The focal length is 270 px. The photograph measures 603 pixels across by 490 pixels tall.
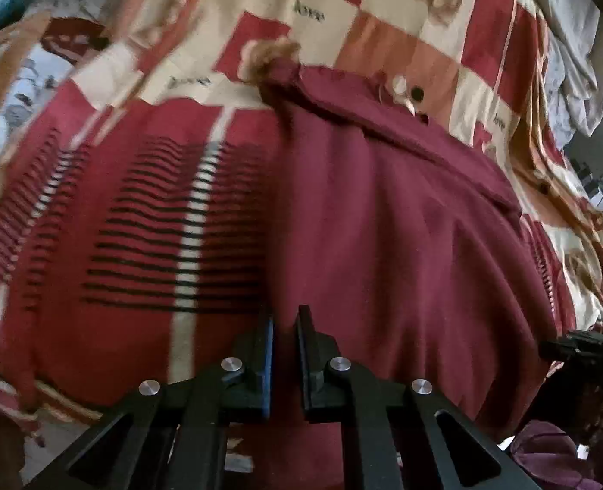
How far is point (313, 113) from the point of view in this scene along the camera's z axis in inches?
10.23

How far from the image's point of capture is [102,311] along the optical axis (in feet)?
0.38

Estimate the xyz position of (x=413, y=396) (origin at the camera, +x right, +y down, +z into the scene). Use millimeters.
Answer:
(34, 44, 64)

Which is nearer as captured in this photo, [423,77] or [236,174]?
[236,174]

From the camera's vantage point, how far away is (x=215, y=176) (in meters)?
0.19

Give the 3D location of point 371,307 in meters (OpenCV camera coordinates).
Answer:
(0.043, 0.038, 0.155)

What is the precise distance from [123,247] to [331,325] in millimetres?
132

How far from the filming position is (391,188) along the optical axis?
0.21m

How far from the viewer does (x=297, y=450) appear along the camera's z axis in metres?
0.10

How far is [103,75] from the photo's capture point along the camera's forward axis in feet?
0.63

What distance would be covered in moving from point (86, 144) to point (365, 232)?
257 millimetres

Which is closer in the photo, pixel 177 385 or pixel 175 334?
pixel 177 385

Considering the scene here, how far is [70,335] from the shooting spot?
0.338 ft

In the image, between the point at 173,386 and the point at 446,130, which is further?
the point at 446,130

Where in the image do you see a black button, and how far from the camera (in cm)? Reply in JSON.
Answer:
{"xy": [417, 94], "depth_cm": 41.6}

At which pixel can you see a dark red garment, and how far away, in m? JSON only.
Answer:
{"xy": [394, 227], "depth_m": 0.185}

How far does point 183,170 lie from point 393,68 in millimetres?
432

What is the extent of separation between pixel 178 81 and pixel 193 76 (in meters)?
0.02

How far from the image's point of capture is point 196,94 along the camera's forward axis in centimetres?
24.4
